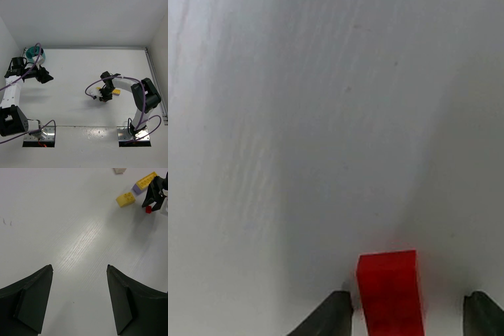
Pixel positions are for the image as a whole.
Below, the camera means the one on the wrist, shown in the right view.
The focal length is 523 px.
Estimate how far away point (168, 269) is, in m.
0.146
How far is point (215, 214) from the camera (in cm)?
13.9
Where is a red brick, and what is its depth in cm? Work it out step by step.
Location: (390, 295)
Endpoints: (359, 301), (421, 294)
Size in the image = √((421 - 359)² + (301 - 294)²) = 62 px
True size ≈ 1.7 cm
Depth = focal length · true size / size in the image = 523 · 1.7 / 62 = 14.3 cm
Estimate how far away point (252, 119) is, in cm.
12.7
